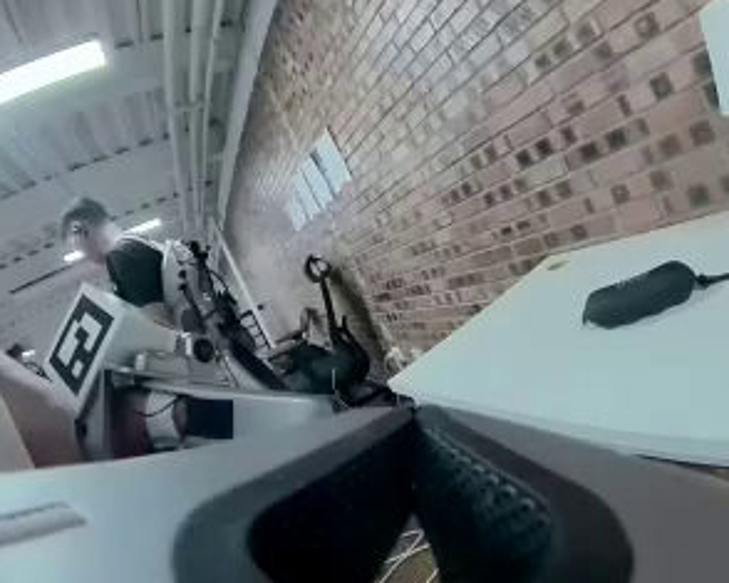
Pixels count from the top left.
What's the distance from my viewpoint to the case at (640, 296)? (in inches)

16.7 inches

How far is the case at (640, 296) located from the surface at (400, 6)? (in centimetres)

111.8 centimetres

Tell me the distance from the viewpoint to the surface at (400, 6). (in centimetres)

98.4 centimetres

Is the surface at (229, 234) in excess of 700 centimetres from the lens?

no

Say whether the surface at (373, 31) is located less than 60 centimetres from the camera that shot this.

no

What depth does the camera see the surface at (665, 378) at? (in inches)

12.6 inches

